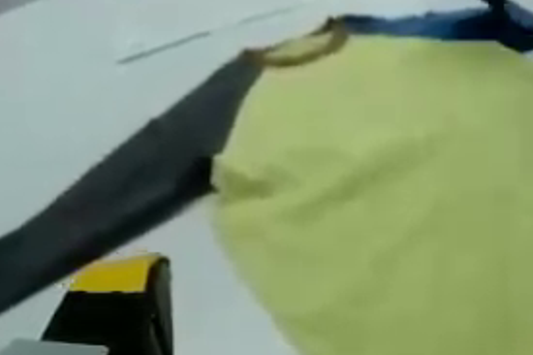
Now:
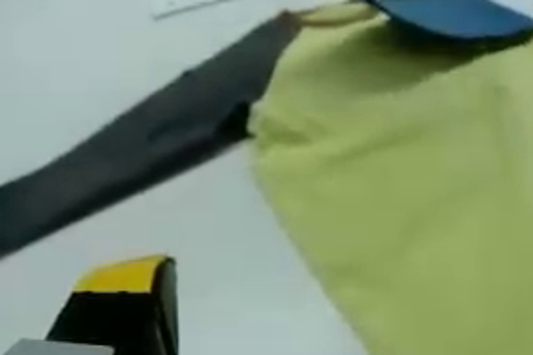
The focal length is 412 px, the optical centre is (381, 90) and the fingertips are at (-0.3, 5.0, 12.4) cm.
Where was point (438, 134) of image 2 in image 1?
[405, 172]
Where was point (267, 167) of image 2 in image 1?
[230, 221]
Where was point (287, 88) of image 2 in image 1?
[250, 135]
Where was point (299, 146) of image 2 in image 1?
[262, 196]
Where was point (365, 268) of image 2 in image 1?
[331, 319]
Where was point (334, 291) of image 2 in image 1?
[301, 345]
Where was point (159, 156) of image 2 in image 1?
[125, 215]
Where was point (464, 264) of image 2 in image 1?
[431, 308]
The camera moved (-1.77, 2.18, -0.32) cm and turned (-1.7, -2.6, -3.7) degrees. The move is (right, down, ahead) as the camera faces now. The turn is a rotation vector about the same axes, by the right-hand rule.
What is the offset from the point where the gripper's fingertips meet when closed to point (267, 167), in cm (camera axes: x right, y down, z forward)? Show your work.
Same point in image 1: (230, 221)
Lens distortion: too large to triangulate
Estimated depth: about 26.8 cm
Right of the camera: about -7.7 cm
Down from the camera: about 5.2 cm
From the fingertips = (right, down, depth) - fingertips = (-7.7, 5.2, 26.8) - (-0.3, 5.0, 12.4) = (-7.4, 0.2, 14.4) cm
Between the fingers? no
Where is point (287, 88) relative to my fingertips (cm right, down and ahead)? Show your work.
Same point in image 1: (250, 135)
Lens distortion: small
Corrected for the turn = (250, 135) rotated by (1.7, 2.6, 3.7) degrees = (268, 114)
Parallax in y = 114 - 88 = 26 px
Pixels from centre = 114 - 90 = 24 px
Depth = (focal length * move down - pixels from centre * move ahead) / parallax = (412 * 2.18 - 24 * (-0.32)) / 26 = (898.16 - (-7.68)) / 26 = 905.84 / 26 = 34.8 cm
Right of the camera = (x - centre x) * depth / focal length = (287 - 381) * 34.8 / 412 = -7.9 cm
Down from the camera = (y - centre y) * depth / focal length = (88 - 90) * 34.8 / 412 = -0.2 cm
From the fingertips = (right, down, depth) - fingertips = (-7.9, -0.2, 34.8) - (-0.3, 5.0, 12.4) = (-7.6, -5.2, 22.4) cm
Between the fingers? no
